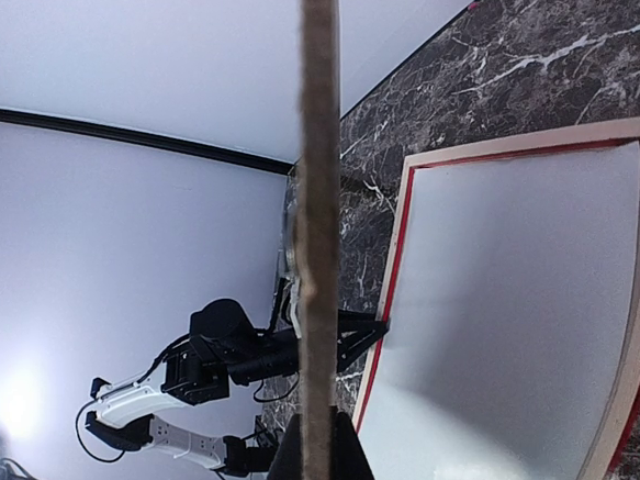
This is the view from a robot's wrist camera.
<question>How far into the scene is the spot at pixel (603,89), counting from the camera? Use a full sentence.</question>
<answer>Looking through the camera, the spot at pixel (603,89) is about 23.1 cm away.</answer>
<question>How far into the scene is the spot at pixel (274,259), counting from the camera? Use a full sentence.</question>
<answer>Looking through the camera, the spot at pixel (274,259) is about 105.4 cm away.</answer>
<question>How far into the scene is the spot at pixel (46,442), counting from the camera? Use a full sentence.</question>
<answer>Looking through the camera, the spot at pixel (46,442) is about 72.3 cm away.</answer>
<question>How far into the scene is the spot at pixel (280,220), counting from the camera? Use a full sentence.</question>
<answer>Looking through the camera, the spot at pixel (280,220) is about 108.4 cm away.</answer>
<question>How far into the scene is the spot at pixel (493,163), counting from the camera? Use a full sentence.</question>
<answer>Looking through the camera, the spot at pixel (493,163) is about 35.0 cm away.</answer>
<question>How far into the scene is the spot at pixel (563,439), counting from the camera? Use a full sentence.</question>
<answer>Looking through the camera, the spot at pixel (563,439) is about 21.8 cm away.</answer>
